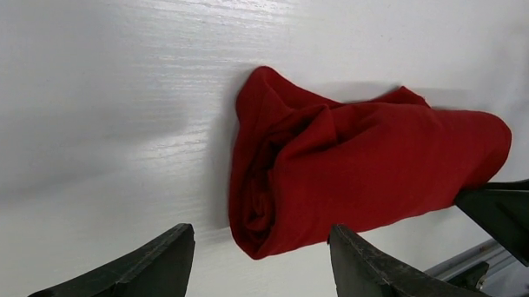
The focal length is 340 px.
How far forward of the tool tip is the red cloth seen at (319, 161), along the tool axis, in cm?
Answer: around 5.3 centimeters
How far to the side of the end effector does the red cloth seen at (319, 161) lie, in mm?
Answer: 31 millimeters right
